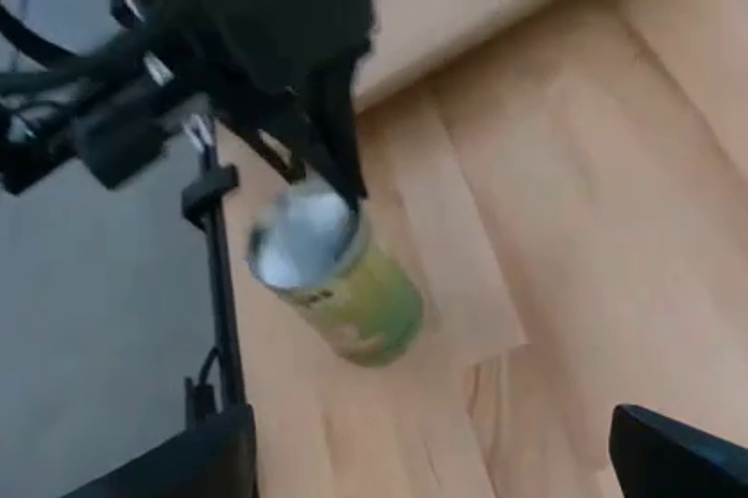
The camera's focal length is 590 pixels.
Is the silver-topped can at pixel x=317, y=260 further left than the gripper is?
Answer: Yes.
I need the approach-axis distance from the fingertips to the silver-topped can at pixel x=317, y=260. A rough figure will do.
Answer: Around 19 centimeters.
